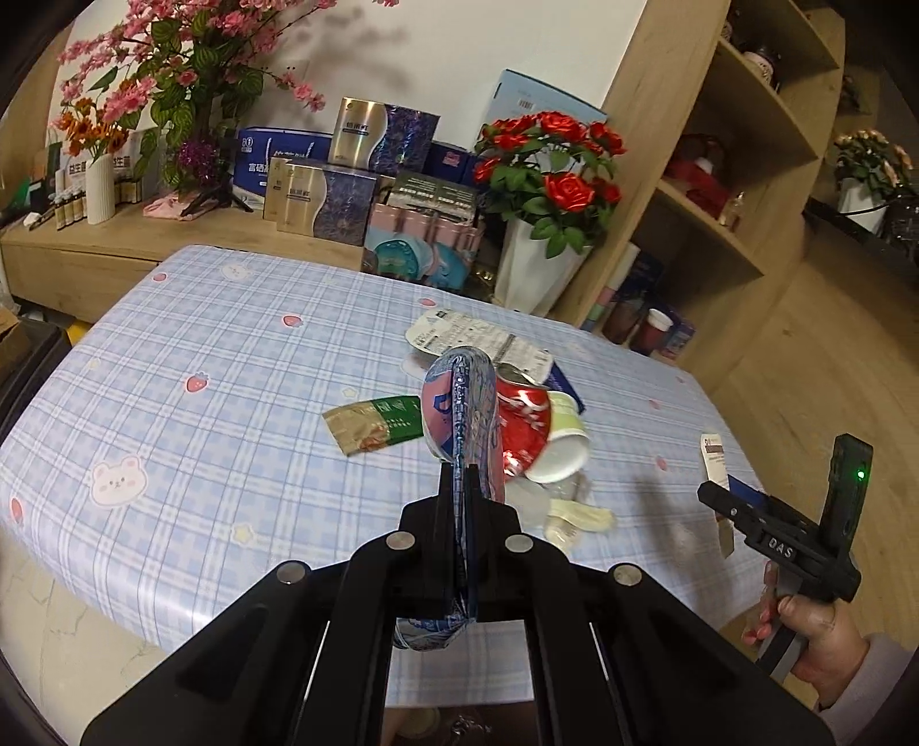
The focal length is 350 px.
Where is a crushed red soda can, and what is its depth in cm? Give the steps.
Location: (524, 412)
Opposite edges: (521, 372), (528, 468)
Apparent span = sqrt((528 - 521)^2 + (468 - 372)^2) = 96 px
Physical span ≈ 8.7 cm
Distance from the camera = focal length * physical span / apparent span = 350 * 8.7 / 96 = 31.7 cm
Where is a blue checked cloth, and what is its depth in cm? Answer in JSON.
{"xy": [173, 462], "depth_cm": 23.1}
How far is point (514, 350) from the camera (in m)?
0.405
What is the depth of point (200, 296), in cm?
39.8
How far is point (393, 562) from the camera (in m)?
0.065
